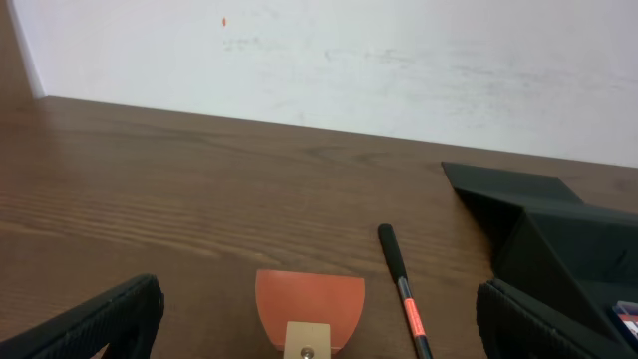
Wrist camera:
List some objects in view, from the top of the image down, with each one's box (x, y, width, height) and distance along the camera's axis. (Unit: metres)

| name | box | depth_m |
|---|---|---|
| black plastic bin | [443, 163, 195, 185] | 0.321 |
| black and orange stick | [378, 224, 55, 135] | 0.343 |
| orange scraper | [255, 270, 110, 89] | 0.261 |

